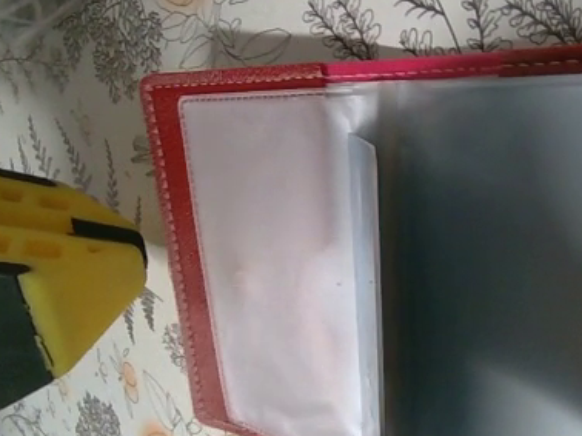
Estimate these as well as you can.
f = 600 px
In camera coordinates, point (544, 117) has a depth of 0.091 m.
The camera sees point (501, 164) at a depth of 0.099 m.
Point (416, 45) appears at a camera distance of 0.123 m.
